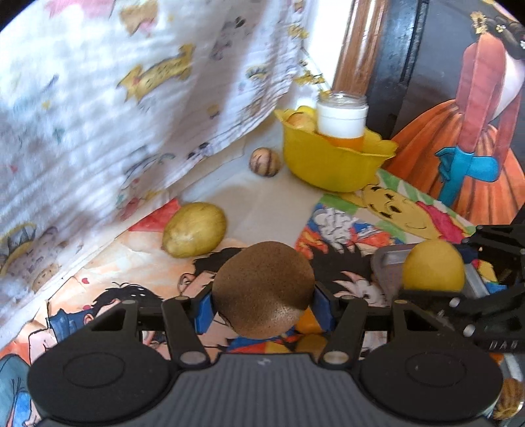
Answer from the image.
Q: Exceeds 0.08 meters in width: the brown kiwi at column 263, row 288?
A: Nope
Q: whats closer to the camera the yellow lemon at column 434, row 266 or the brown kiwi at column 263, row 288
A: The brown kiwi
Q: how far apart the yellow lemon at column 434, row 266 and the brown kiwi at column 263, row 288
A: About 5.2 inches
